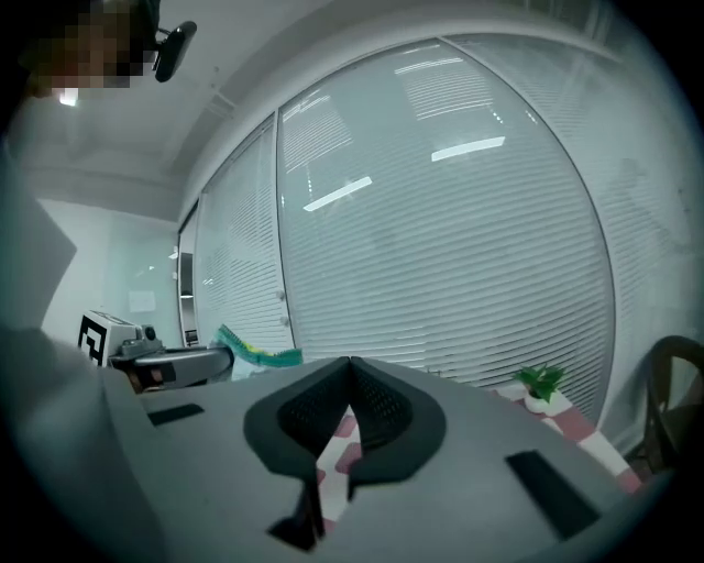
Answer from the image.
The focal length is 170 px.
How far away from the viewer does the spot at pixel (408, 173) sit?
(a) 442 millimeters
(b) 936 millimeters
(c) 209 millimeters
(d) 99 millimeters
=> a
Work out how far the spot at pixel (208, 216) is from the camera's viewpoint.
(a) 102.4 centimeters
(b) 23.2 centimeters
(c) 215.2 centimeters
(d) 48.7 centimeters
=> a
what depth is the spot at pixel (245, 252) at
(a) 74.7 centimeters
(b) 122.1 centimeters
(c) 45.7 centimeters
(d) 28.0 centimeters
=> a
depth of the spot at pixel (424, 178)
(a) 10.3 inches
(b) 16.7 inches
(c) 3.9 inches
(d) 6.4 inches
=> b
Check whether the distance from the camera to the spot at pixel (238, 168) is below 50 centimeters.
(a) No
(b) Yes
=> a
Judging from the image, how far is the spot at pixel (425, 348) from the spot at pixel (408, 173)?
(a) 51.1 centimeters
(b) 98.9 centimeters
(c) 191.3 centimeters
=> a
